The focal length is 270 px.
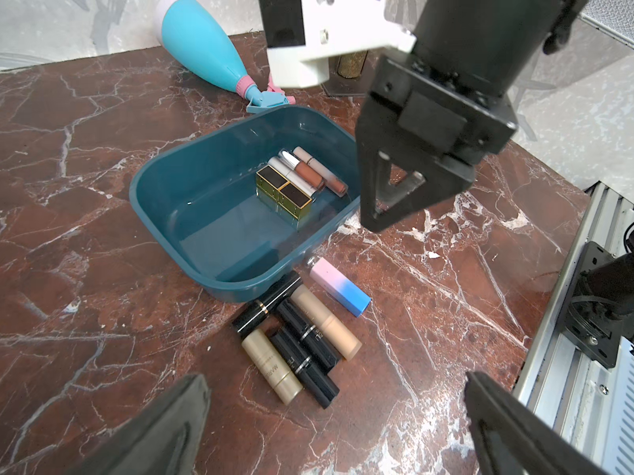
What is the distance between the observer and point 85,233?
0.950ft

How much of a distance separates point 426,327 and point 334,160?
230 mm

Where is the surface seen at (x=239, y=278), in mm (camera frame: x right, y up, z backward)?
(-81, -41, -289)

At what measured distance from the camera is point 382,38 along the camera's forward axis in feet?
0.421

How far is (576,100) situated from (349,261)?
0.588 meters

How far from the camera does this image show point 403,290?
1.043 feet

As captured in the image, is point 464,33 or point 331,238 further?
point 331,238

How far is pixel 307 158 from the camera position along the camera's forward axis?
0.377 meters

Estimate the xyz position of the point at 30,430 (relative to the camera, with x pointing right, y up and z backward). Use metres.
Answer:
(-0.207, -0.131, -0.207)

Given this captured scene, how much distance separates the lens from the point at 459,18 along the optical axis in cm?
10.8

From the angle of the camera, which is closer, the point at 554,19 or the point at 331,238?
the point at 554,19

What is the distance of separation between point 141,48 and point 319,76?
0.513 meters

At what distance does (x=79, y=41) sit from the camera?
44.1 centimetres

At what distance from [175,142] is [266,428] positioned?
0.343m

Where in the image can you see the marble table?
[57,205]

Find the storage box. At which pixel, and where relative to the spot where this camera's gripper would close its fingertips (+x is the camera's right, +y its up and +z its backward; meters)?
[218,234], offset (-0.117, 0.053, -0.216)

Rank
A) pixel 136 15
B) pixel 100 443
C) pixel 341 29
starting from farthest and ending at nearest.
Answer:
pixel 136 15, pixel 100 443, pixel 341 29

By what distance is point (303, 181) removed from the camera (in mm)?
351

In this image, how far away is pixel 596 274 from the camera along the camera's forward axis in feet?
1.121
